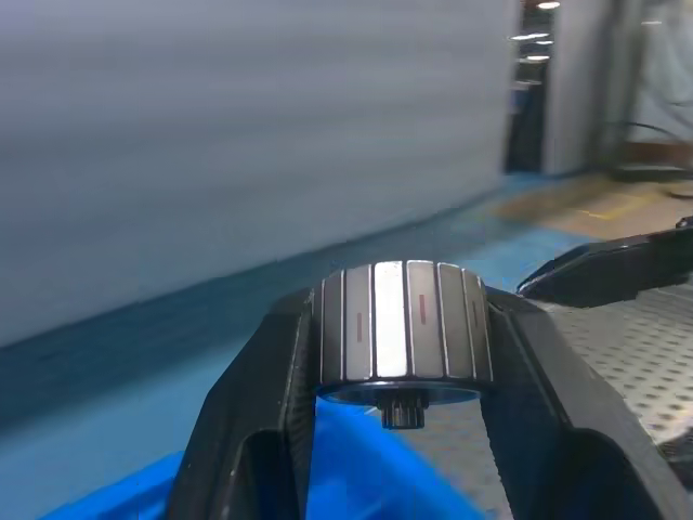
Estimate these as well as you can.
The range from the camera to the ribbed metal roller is 8 centimeters.
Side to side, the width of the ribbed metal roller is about 3 centimeters.
